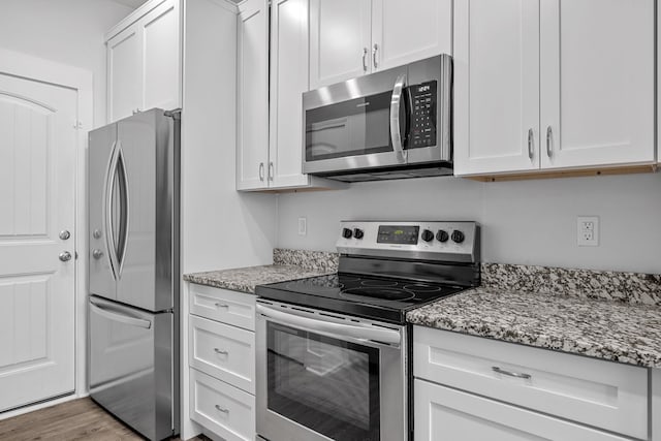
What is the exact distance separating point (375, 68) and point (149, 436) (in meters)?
2.18

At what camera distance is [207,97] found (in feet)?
7.59

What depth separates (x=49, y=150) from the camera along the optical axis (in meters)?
2.61

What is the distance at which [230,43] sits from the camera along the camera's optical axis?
2426mm

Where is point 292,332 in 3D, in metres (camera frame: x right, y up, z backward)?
(-0.16, -0.46, -1.69)

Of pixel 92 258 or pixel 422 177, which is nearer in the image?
pixel 422 177

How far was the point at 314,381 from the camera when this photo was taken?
1613 mm

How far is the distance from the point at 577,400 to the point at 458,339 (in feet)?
1.09

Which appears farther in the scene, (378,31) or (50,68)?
(50,68)

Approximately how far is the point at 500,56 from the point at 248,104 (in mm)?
1437

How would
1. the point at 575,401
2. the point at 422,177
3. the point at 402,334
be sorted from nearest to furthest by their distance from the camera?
the point at 575,401, the point at 402,334, the point at 422,177

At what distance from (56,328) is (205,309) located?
1.26 meters

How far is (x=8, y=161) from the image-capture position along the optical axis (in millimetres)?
2451

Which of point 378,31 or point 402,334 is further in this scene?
point 378,31

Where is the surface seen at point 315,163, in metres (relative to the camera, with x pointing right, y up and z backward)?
(-0.07, 0.28, -2.03)

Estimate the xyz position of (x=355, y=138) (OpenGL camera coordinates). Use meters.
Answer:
(0.12, 0.37, -1.87)

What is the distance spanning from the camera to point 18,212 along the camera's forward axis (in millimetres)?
2484

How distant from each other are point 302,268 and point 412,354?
4.13 ft

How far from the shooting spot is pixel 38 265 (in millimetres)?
2564

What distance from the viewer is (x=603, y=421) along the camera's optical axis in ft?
3.30

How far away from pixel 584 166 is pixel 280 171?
4.71ft

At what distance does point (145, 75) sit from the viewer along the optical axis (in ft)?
8.16

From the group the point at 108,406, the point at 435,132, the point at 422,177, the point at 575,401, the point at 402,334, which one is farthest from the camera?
the point at 108,406
